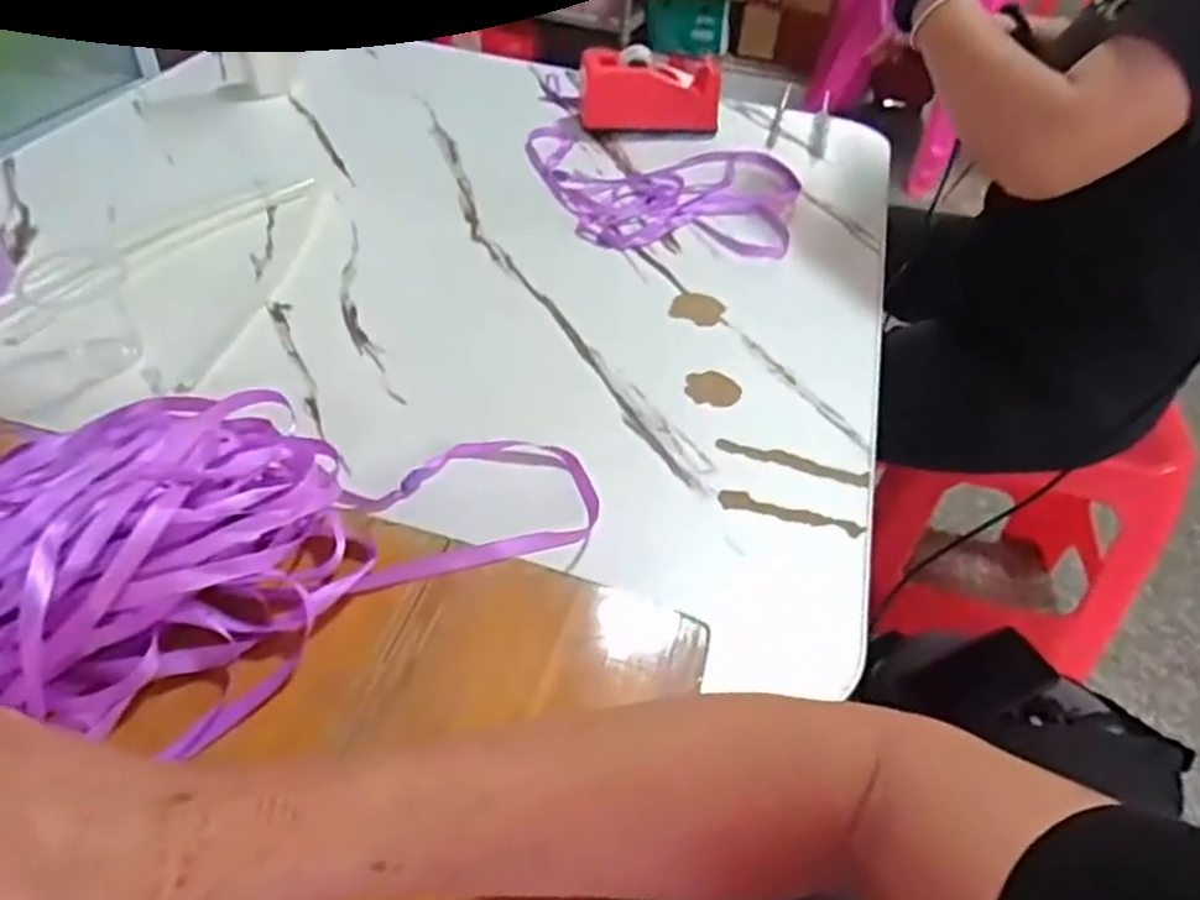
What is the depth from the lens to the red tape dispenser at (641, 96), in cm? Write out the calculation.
Edge pixels: (579, 89), (720, 93)
Real size across the line of sight ≈ 15.1 cm
Apparent size = sqrt((720 - 579)^2 + (93 - 89)^2) = 141 px
Focal length ≈ 820 px
Distance from the camera = focal length * real size / apparent size = 820 * 15.1 / 141 = 87.8 cm
